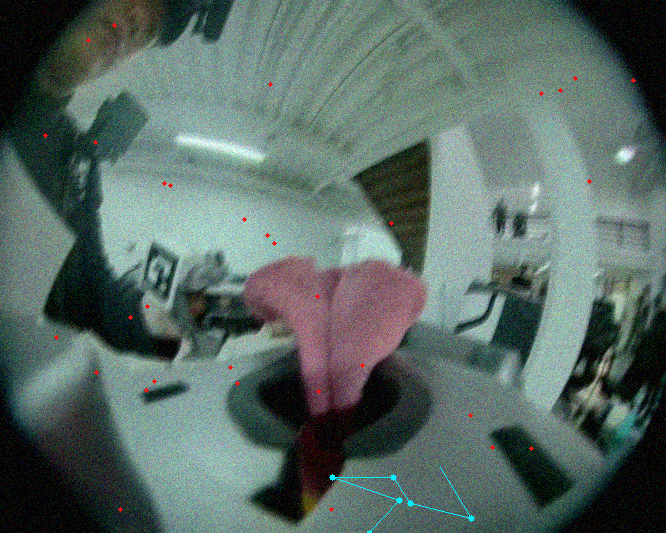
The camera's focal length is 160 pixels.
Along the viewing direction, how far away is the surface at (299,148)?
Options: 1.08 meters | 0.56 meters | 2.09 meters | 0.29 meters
2.09 meters
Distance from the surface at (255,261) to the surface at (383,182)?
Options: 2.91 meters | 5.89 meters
2.91 meters
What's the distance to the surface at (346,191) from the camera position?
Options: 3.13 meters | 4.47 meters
3.13 meters
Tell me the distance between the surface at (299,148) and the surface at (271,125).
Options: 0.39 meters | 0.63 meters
0.63 meters
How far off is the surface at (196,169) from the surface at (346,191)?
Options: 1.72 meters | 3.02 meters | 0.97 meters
3.02 meters
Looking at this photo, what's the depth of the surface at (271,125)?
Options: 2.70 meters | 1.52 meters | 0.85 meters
1.52 meters
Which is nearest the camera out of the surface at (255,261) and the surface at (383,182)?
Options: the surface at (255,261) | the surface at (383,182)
the surface at (383,182)
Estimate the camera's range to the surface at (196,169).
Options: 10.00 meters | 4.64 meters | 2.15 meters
2.15 meters
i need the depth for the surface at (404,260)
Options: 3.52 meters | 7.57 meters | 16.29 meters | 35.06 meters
3.52 meters
